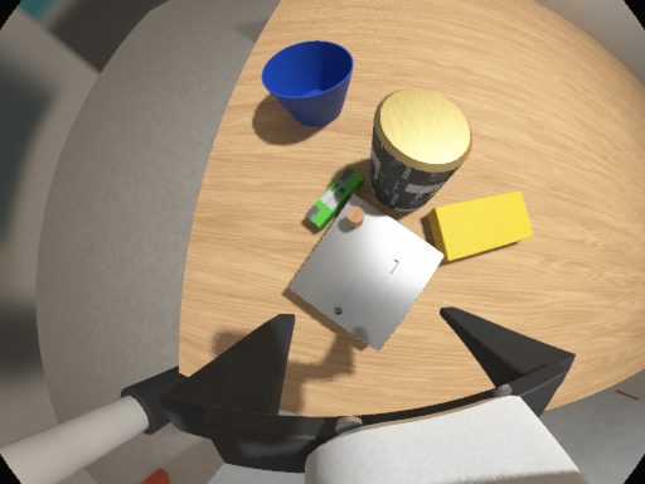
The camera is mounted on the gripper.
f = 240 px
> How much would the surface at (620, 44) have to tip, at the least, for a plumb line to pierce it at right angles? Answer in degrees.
90
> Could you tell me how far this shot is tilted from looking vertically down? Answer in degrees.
11
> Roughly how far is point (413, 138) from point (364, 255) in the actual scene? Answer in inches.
4
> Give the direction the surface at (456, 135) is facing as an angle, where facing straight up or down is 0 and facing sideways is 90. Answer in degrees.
0
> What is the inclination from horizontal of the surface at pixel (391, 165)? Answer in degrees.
90
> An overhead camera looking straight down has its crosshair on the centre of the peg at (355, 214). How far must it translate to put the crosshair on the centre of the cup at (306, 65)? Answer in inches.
7
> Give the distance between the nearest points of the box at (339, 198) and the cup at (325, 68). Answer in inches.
3
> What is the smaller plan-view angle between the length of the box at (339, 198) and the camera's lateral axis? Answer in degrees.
48
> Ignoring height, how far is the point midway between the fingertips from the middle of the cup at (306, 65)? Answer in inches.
9
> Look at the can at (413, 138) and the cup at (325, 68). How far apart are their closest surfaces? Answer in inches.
2
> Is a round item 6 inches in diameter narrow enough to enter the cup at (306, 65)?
no
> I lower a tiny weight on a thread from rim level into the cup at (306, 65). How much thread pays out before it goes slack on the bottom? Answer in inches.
3
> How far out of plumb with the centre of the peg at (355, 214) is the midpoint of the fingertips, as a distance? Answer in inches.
3
